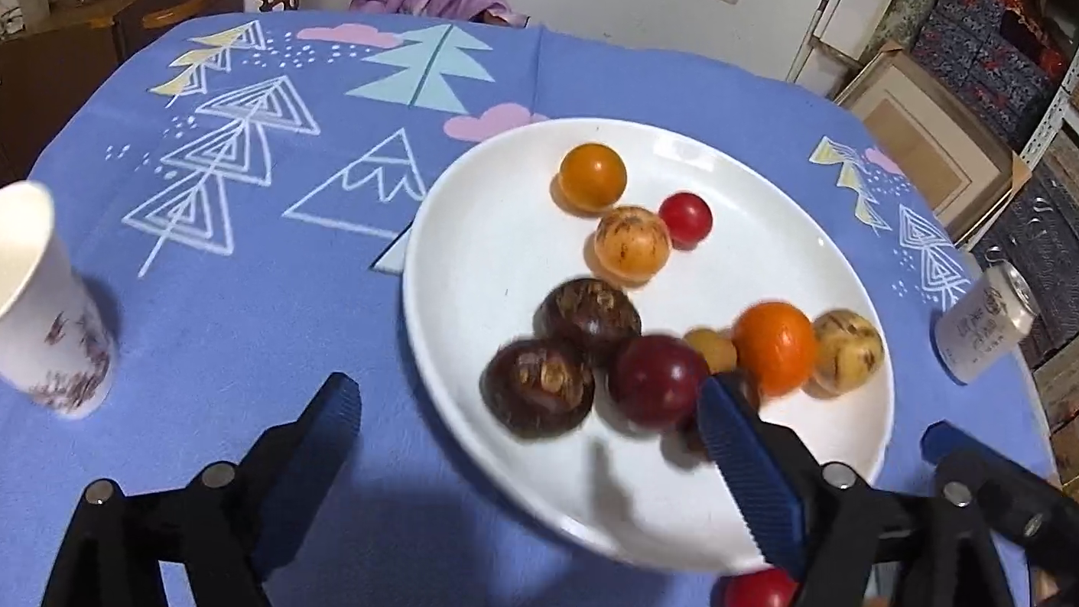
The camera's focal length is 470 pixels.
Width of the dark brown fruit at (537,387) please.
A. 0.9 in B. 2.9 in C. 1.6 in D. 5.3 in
C
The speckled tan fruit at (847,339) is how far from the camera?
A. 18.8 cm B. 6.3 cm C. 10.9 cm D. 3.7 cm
A
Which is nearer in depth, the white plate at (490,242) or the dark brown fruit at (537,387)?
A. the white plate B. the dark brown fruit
B
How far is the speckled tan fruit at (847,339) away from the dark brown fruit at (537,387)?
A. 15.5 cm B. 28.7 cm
A
